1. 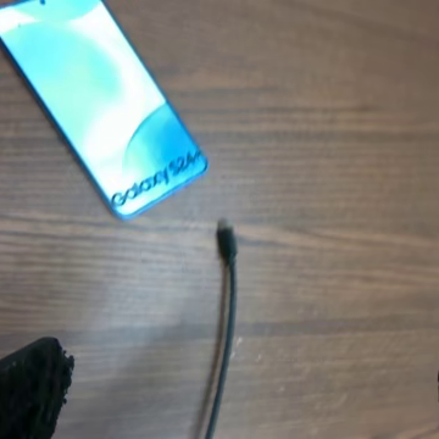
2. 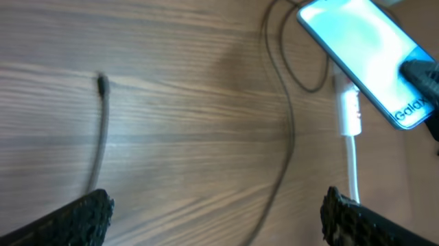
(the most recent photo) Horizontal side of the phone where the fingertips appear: left
